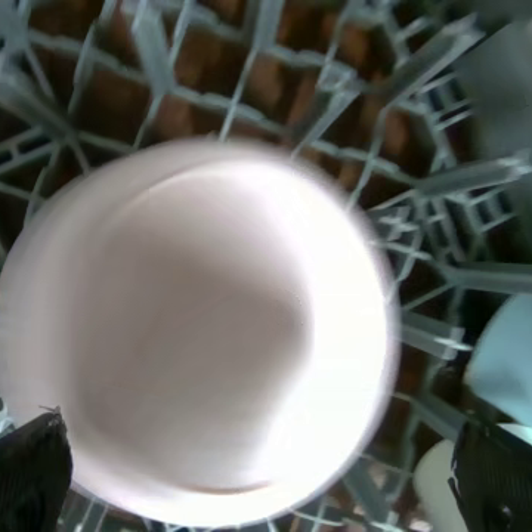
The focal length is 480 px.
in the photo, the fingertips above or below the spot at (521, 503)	Above
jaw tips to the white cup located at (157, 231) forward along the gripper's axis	2.3in
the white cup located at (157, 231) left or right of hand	Left
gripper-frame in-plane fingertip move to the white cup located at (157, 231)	Left: 1.2in, then up: 0.9in
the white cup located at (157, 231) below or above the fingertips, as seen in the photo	Above
